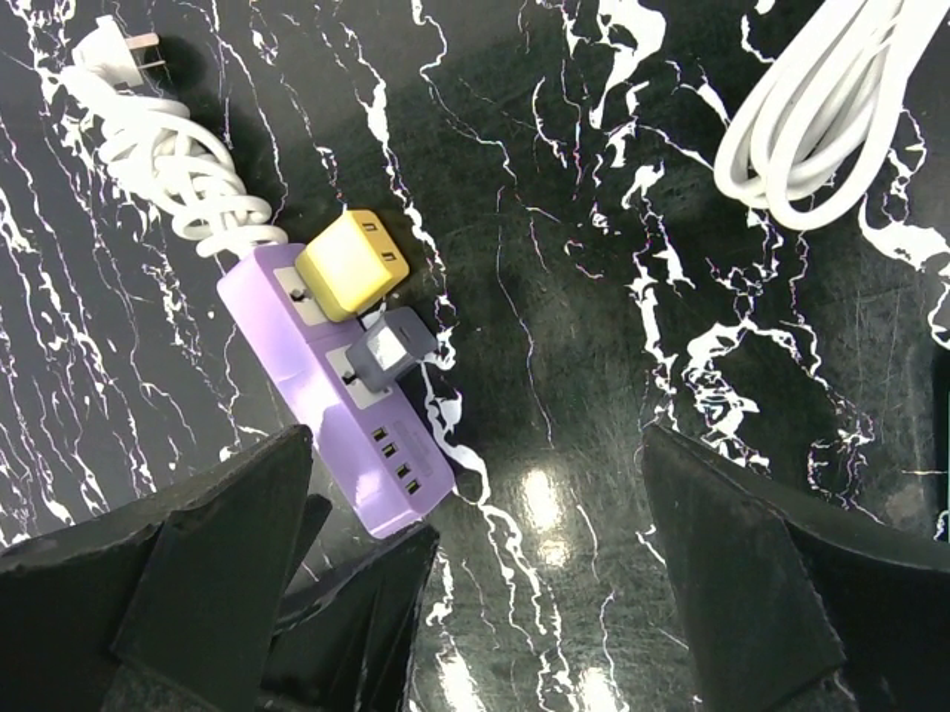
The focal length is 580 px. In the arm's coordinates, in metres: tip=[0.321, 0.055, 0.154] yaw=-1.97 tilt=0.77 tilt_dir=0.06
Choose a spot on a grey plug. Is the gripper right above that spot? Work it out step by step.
Grey plug: at (388, 350)
Going straight down, the gripper lands at: (595, 347)
Offset right in the image ~ -0.096 m
Offset up in the image ~ -0.002 m
Image right, in the arm's axes = (cos(yaw), sin(yaw)) = (cos(-1.97), sin(-1.97)) = (-0.389, -0.921)
Image up, in the arm's axes = (-sin(yaw), cos(yaw)) = (0.921, -0.389)
Move = offset right * image right + offset up * image up = -0.096 * (-0.389, -0.921) + (-0.002) * (0.921, -0.389) = (0.036, 0.089) m
Goal = tip + move = (0.321, 0.055) + (0.036, 0.089) = (0.357, 0.144) m
Distance to move = sqrt(0.036**2 + 0.089**2) = 0.096 m
Lined up (within 0.02 m)? 0.096 >= 0.02, so no
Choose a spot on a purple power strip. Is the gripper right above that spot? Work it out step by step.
Purple power strip: at (334, 393)
Going straight down, the gripper lands at: (595, 347)
Offset right in the image ~ -0.115 m
Offset up in the image ~ -0.021 m
Image right, in the arm's axes = (cos(yaw), sin(yaw)) = (cos(-1.97), sin(-1.97)) = (-0.389, -0.921)
Image up, in the arm's axes = (-sin(yaw), cos(yaw)) = (0.921, -0.389)
Move = offset right * image right + offset up * image up = -0.115 * (-0.389, -0.921) + (-0.021) * (0.921, -0.389) = (0.025, 0.114) m
Goal = tip + move = (0.321, 0.055) + (0.025, 0.114) = (0.346, 0.169) m
Distance to move = sqrt(0.025**2 + 0.114**2) = 0.117 m
Lined up (within 0.02 m)? 0.117 >= 0.02, so no
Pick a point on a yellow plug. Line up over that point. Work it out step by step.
Yellow plug: at (355, 264)
Going straight down, the gripper lands at: (595, 347)
Offset right in the image ~ -0.112 m
Offset up in the image ~ 0.040 m
Image right, in the arm's axes = (cos(yaw), sin(yaw)) = (cos(-1.97), sin(-1.97)) = (-0.389, -0.921)
Image up, in the arm's axes = (-sin(yaw), cos(yaw)) = (0.921, -0.389)
Move = offset right * image right + offset up * image up = -0.112 * (-0.389, -0.921) + 0.040 * (0.921, -0.389) = (0.080, 0.088) m
Goal = tip + move = (0.321, 0.055) + (0.080, 0.088) = (0.401, 0.143) m
Distance to move = sqrt(0.080**2 + 0.088**2) = 0.119 m
Already lined up (within 0.02 m)? 0.119 >= 0.02, so no
